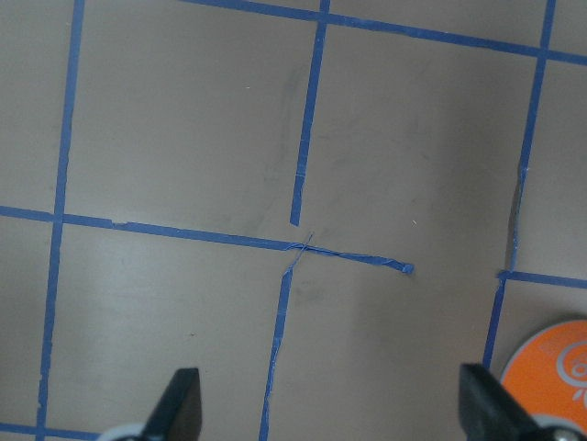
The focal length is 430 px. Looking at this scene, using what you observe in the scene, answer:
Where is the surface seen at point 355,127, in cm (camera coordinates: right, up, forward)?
(6.3, 9.8, 45.1)

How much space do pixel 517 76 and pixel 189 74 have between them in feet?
1.13

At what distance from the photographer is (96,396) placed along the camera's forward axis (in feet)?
1.55

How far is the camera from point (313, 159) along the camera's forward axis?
1.485 feet

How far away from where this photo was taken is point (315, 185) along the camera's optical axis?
456 mm

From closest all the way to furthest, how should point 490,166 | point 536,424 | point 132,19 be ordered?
point 536,424 < point 132,19 < point 490,166

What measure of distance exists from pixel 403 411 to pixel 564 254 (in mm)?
254

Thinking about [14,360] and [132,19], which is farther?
[14,360]

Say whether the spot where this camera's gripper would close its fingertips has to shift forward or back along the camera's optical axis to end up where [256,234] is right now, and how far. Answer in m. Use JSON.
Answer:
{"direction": "forward", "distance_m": 0.299}

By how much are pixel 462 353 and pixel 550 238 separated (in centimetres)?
16.1

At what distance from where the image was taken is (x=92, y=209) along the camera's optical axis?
448 millimetres

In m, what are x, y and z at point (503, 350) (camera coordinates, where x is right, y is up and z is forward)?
(0.236, -0.148, 0.485)

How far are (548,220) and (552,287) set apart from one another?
0.08 m

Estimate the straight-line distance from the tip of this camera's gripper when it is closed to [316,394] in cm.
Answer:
35.1

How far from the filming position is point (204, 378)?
1.557 ft

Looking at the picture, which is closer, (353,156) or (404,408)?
(353,156)

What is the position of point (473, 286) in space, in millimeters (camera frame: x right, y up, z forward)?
(199, -73, 475)

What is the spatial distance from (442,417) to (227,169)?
37.2 centimetres

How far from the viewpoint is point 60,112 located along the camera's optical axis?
43.5 centimetres

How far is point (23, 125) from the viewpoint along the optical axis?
1.427 feet

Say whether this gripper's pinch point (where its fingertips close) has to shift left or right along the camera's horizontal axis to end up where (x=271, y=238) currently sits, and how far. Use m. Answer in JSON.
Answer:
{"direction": "left", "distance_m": 0.037}

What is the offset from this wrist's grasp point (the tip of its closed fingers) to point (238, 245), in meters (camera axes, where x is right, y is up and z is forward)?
(-0.074, 0.031, 0.299)

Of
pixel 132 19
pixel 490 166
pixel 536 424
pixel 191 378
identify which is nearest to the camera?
pixel 536 424

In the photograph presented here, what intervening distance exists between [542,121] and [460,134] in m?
0.09

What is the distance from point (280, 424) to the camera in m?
0.48

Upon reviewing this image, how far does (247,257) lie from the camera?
0.46 metres
